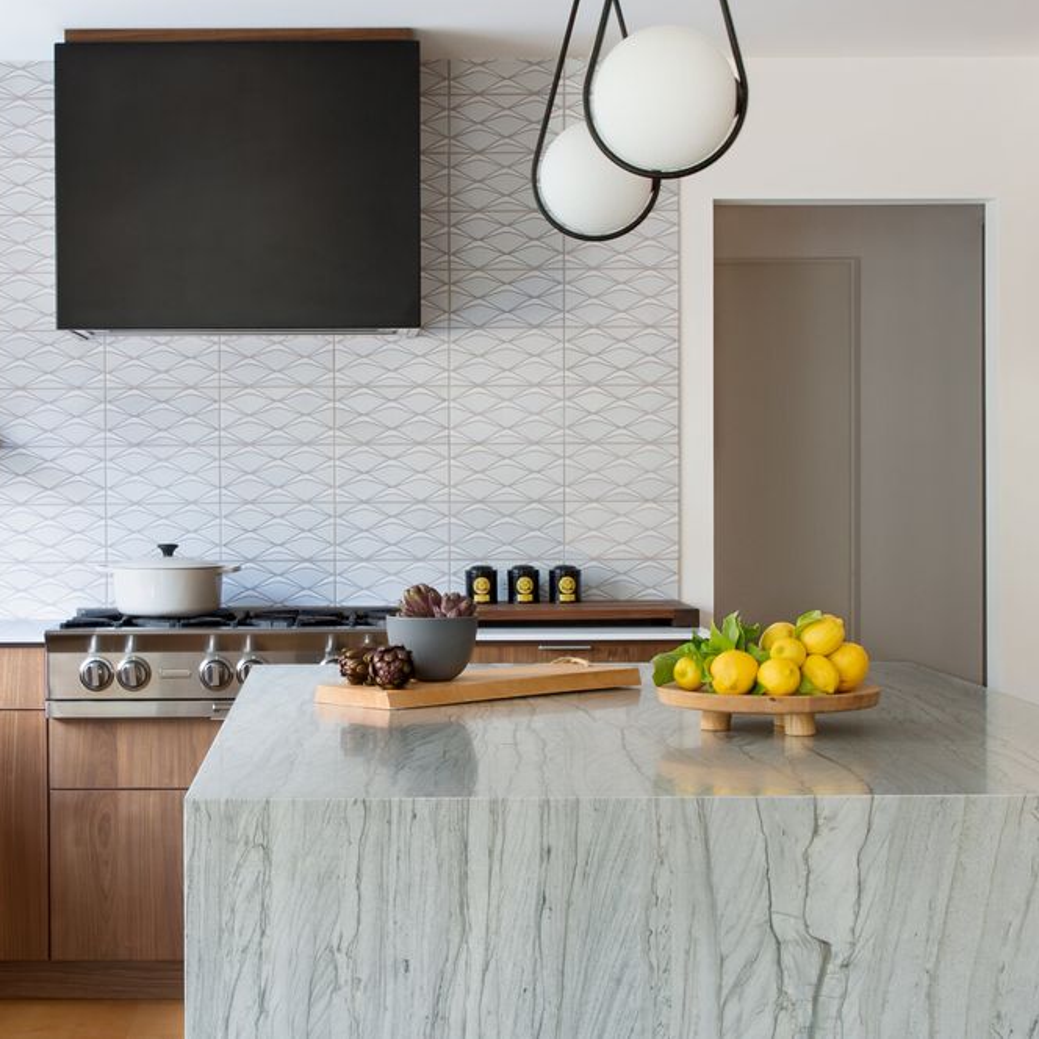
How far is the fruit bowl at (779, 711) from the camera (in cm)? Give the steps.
Endpoints: (658, 699), (880, 697)
Real span ≈ 33.6 cm
Span in the image = √((880 − 658)² + (699 − 697)²) = 222 px
Focal length ≈ 1750 px
Depth = focal length × real span / span in the image = 1750 × 33.6 / 222 = 264.9 cm
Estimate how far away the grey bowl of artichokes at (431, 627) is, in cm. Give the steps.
Endpoints: (426, 583), (426, 682)
Real span ≈ 17.3 cm
Span in the image = 682 − 583 = 99 px
Depth = focal length × real span / span in the image = 1750 × 17.3 / 99 = 305.8 cm
